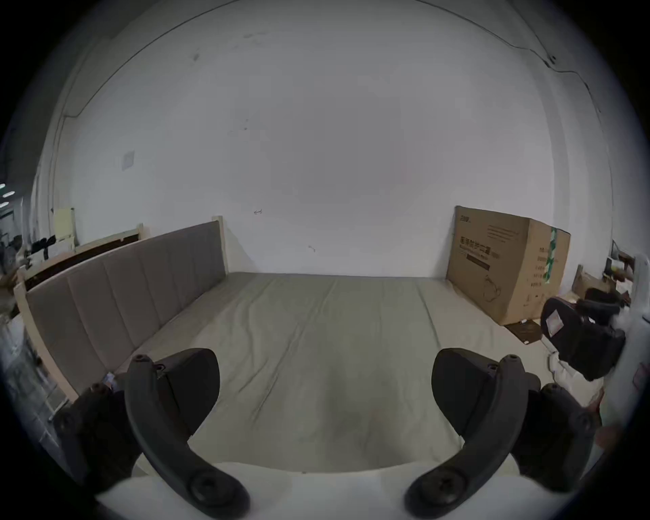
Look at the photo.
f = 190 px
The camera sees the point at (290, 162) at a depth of 1.004 meters.
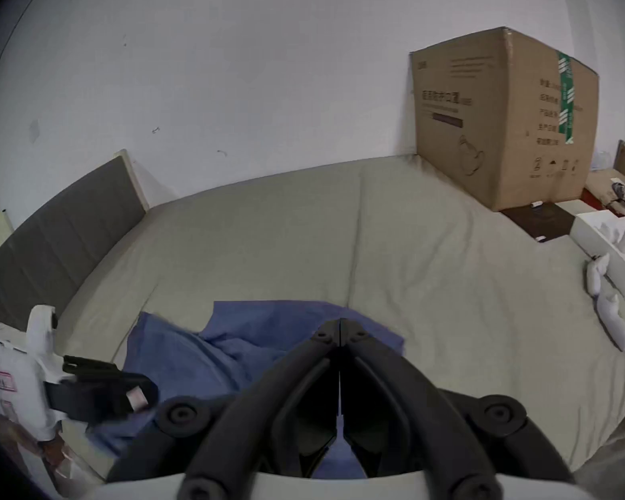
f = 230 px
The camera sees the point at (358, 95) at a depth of 0.809 meters.
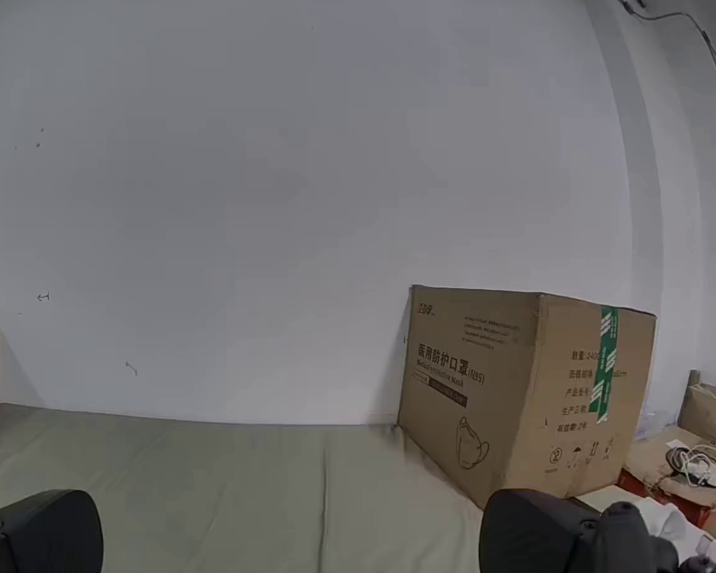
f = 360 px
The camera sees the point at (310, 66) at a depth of 1.120 meters.
